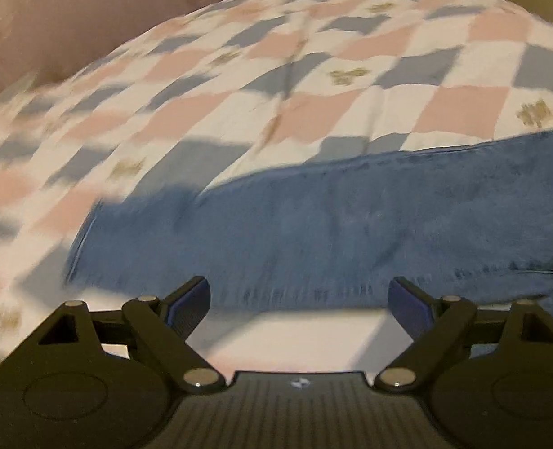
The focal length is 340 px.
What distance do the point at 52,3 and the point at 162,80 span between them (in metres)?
1.12

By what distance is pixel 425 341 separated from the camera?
0.07 meters

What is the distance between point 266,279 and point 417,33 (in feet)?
1.90

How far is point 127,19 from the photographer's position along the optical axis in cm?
128.0

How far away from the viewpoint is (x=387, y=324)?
30.0 cm

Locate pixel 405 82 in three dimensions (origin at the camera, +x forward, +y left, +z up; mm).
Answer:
(501, -215, 239)

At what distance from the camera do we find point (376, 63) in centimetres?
55.5

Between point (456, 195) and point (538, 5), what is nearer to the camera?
point (456, 195)

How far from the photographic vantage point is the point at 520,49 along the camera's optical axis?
44.1 cm

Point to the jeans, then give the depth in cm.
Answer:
[352,228], 36.7 cm

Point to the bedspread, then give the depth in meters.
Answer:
(283, 94), 0.546 meters

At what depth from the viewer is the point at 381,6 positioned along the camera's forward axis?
711 mm

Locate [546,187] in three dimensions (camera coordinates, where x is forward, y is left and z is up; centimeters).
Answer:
(32.2, -33.9, 4.0)

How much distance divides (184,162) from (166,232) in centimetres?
13.2

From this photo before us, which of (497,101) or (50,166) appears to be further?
(50,166)

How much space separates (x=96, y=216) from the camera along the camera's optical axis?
481 mm

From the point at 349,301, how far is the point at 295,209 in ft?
0.42

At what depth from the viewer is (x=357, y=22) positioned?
67.5cm

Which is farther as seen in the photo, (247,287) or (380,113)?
(380,113)
